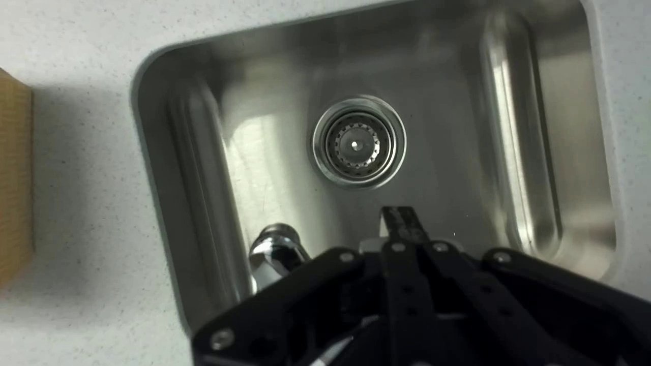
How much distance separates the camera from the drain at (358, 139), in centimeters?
About 47.7 cm from the camera.
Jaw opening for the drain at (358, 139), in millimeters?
Approximately 115 mm.
